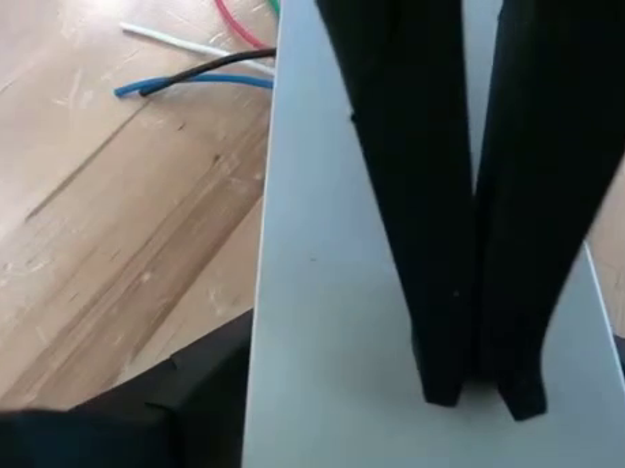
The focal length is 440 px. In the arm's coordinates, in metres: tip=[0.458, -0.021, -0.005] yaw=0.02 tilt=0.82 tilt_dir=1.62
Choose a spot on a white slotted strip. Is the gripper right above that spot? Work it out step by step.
White slotted strip: pixel (335, 272)
Spot straight below the gripper: (406, 323)
Offset right in the image ≈ -0.014 m
Offset up in the image ≈ -0.002 m
Image right, in the arm's axes = (cos(yaw), sin(yaw)) = (cos(0.02), sin(0.02)) = (1.000, 0.020)
Image up, in the arm's axes = (-sin(yaw), cos(yaw)) = (-0.020, 1.000)
Move = offset right * image right + offset up * image up = -0.014 * (1.000, 0.020) + (-0.002) * (-0.020, 1.000) = (-0.014, -0.002) m
Target = tip + move = (0.458, -0.021) + (-0.014, -0.002) = (0.444, -0.023) m
Distance to move = sqrt((-0.014)^2 + (-0.002)^2) = 0.014 m
Lined up (within 0.02 m)? 0.014 < 0.02, so yes
